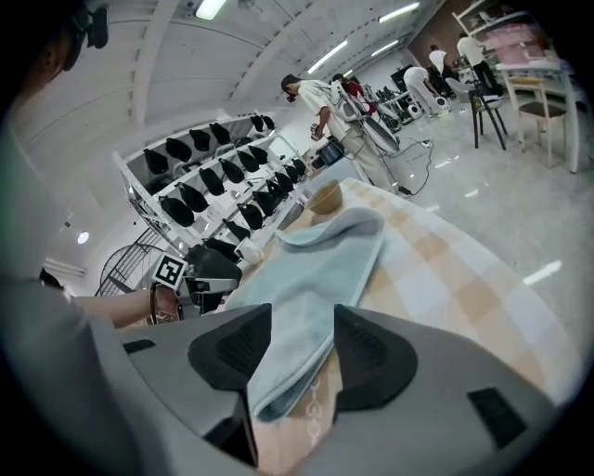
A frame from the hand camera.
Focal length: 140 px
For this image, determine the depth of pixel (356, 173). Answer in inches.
51.0 in
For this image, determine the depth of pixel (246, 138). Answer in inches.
63.5 in
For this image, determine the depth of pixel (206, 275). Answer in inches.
17.5 in
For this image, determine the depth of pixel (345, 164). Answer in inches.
50.8 in
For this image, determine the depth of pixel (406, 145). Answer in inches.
75.0 in
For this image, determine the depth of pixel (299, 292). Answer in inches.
8.4 in
